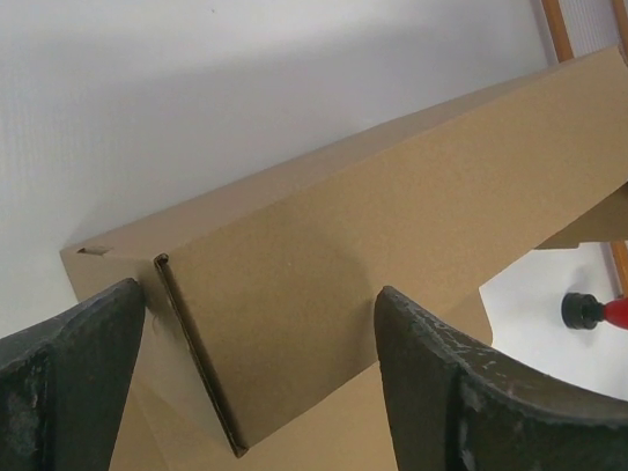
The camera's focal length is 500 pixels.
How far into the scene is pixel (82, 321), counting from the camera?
Roughly 10.2 centimeters
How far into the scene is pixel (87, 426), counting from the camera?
Roughly 10.3 centimeters
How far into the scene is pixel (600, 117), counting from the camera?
Roughly 24.4 centimeters
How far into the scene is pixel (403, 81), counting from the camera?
Roughly 44.3 centimeters
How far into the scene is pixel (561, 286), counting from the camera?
Roughly 56.8 centimeters
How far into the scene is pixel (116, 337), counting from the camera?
Roughly 12.1 centimeters
